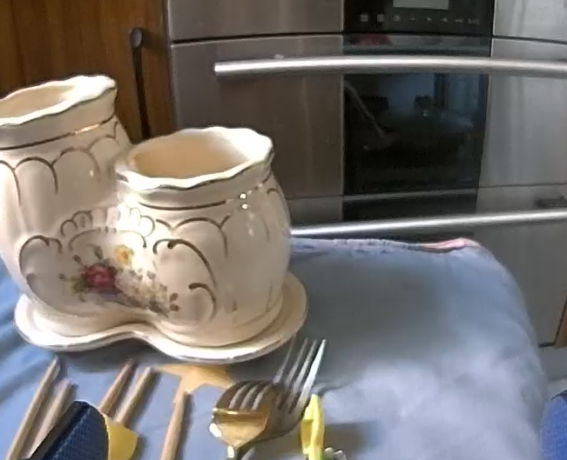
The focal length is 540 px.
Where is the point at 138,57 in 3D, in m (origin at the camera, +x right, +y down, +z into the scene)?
(-0.169, -0.199, 0.584)

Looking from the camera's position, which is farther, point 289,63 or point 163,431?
point 289,63

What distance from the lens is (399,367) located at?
0.290m

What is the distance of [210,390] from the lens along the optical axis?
28.5 cm

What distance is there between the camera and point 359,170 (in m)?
0.690

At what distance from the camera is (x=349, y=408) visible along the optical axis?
267 millimetres

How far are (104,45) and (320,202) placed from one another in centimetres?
34.1

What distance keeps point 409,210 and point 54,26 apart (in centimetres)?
52.0

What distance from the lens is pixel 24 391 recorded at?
0.283 metres

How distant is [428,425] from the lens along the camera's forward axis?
0.251 metres

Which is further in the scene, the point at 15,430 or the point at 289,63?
the point at 289,63

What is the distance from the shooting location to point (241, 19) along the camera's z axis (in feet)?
1.932

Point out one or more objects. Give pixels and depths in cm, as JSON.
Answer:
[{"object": "blue cartoon cloth", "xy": [430, 419], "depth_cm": 25.4}, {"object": "oven", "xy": [395, 97], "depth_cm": 64.6}, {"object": "white ceramic two-cup utensil holder", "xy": [143, 236], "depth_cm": 25.6}, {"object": "silver fork", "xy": [304, 363], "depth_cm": 29.3}]

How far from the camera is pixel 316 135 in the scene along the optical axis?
2.175 feet

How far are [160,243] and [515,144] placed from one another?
58.7 centimetres

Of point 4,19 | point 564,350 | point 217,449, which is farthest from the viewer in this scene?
point 564,350

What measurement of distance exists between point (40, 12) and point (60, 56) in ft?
0.199

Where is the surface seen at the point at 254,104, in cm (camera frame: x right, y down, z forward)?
(-3.6, -15.1, 63.7)
